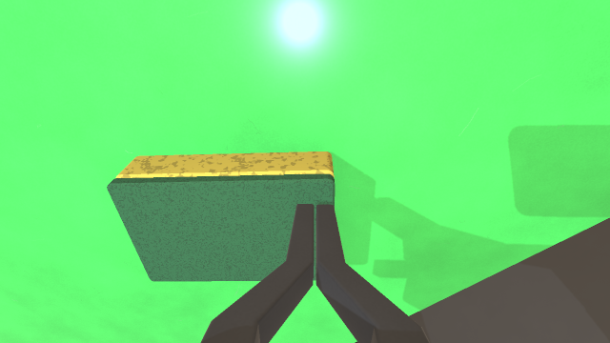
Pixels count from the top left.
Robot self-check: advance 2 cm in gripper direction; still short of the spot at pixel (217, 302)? yes
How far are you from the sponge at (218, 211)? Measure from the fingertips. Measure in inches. 1.7 in in a straight line.
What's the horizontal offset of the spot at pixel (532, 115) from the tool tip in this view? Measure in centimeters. Looks like 9.8 cm right.
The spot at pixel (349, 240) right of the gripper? yes
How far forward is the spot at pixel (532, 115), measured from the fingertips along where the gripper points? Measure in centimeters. About 3.6 cm.
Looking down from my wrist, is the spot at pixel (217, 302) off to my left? yes
